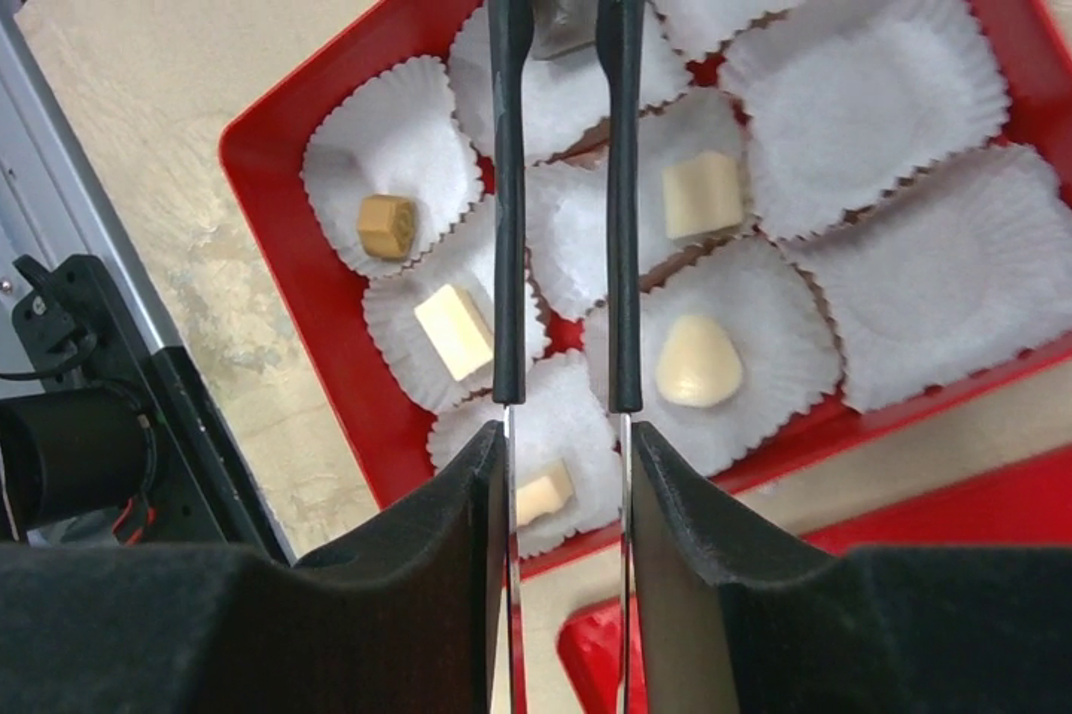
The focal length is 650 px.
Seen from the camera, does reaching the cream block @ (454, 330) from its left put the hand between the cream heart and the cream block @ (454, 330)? No.
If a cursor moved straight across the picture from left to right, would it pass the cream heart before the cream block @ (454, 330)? No.
